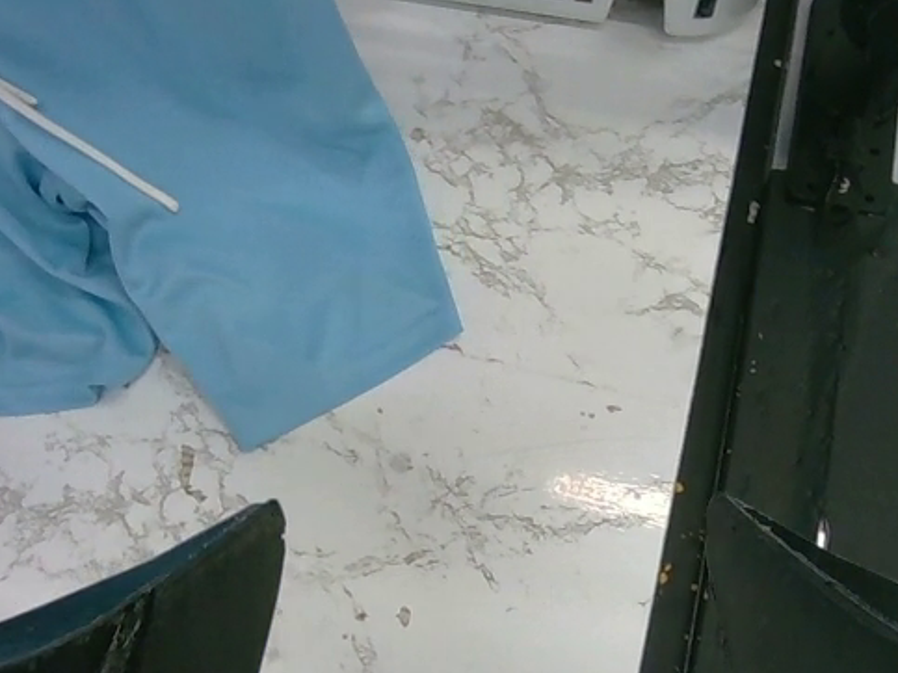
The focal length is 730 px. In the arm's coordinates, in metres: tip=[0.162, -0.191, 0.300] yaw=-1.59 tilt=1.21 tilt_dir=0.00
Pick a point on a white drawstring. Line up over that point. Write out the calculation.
White drawstring: at (13, 97)
Spot straight below the gripper: (526, 622)
Error right in the image ≈ -0.263 m
Error up in the image ≈ 0.258 m
Image right, in the arm's axes = (cos(yaw), sin(yaw)) = (cos(-1.59), sin(-1.59)) = (-0.019, -1.000)
Image up, in the arm's axes = (-sin(yaw), cos(yaw)) = (1.000, -0.019)
Move = error right · image right + error up · image up = -0.263 · (-0.019, -1.000) + 0.258 · (1.000, -0.019) = (0.263, 0.258) m
Goal = tip + move = (0.162, -0.191) + (0.263, 0.258) = (0.425, 0.067) m
Distance to move = √(0.263² + 0.258²) = 0.368 m
Lined up before moving (within 0.02 m)? 0.368 ≥ 0.02, so no
